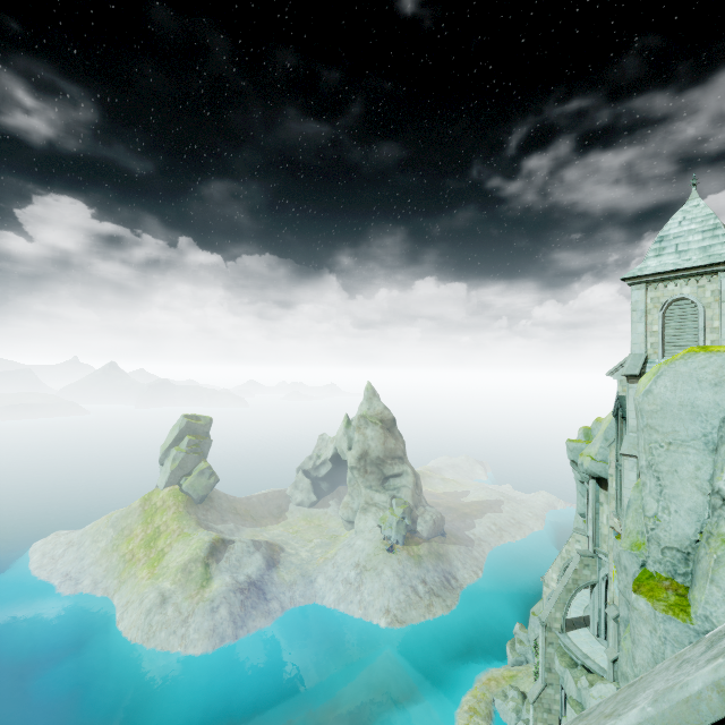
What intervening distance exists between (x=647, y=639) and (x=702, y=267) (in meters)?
22.6

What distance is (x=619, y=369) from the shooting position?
23734 mm

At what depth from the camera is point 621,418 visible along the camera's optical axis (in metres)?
23.4

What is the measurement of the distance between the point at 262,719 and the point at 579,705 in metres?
35.8

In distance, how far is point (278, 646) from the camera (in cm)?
4881

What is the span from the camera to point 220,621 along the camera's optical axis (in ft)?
162

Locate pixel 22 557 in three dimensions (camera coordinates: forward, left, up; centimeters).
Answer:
(6931, 6509, -3736)

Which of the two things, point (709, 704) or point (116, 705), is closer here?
point (709, 704)

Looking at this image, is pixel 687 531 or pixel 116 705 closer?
pixel 687 531

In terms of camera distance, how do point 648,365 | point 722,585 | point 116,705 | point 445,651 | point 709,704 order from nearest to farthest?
point 709,704 → point 722,585 → point 648,365 → point 116,705 → point 445,651

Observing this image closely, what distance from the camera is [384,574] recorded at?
57.2m

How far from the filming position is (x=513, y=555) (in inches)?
2958

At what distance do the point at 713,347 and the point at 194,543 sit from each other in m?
70.1

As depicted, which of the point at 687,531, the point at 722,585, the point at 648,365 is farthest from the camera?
the point at 648,365

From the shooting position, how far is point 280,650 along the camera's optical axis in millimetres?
48250

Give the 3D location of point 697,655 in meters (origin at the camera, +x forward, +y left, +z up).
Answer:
(2.44, -2.26, -1.97)

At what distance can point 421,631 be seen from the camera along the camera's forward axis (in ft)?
170

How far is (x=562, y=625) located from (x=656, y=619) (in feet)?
104

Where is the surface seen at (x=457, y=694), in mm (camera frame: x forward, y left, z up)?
(41375, -10796, -37949)

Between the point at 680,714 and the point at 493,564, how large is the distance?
80925 millimetres

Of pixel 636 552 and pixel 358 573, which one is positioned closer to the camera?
pixel 636 552

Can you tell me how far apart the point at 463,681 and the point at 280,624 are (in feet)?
83.8

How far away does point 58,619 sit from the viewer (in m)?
54.2
